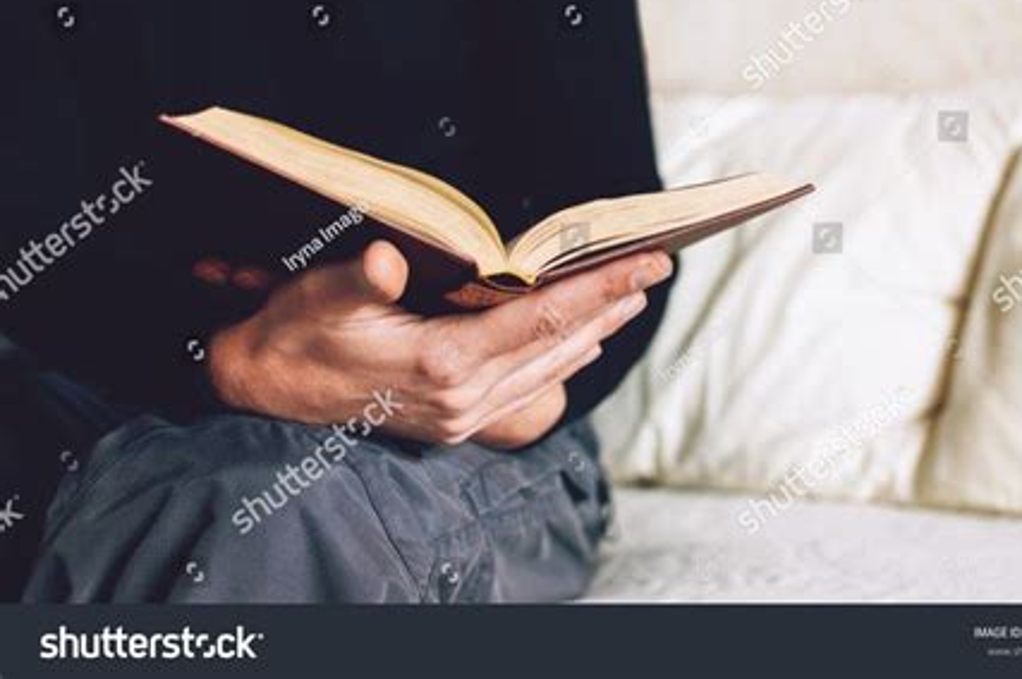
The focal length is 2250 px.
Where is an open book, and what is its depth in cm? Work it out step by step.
Position in the image: (470, 233)
Edge pixels: (163, 118), (810, 190)
Size in pixels = √((810 - 163)² + (190 - 118)²) = 651 px
Real size ≈ 26.0 cm
Distance from the camera = focal length · real size / size in pixels = 2250 · 26.0 / 651 = 89.9 cm
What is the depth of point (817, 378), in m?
1.288
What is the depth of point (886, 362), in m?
1.283
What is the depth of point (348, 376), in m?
0.975
